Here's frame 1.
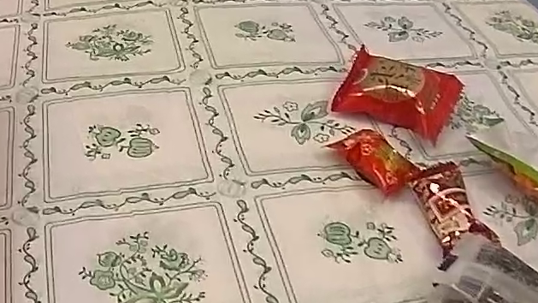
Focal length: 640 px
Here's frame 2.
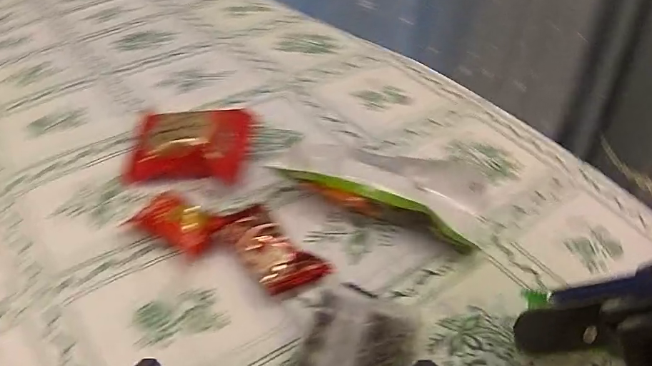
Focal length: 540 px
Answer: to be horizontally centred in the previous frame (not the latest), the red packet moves left.
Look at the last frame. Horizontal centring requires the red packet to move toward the right.
